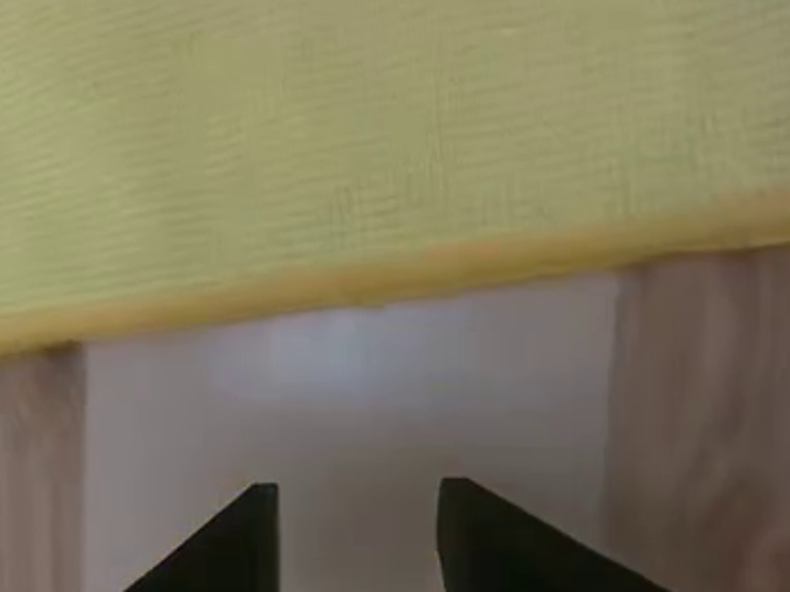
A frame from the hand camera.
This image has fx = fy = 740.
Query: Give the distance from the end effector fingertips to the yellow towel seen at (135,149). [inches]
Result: 2.7 inches
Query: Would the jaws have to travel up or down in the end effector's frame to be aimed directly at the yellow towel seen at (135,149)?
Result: up
